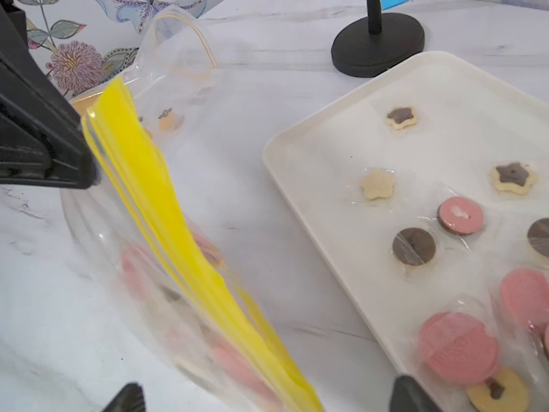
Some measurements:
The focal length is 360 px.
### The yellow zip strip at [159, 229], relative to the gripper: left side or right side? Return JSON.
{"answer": "left"}

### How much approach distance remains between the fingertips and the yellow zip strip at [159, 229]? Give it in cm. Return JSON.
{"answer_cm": 2.1}

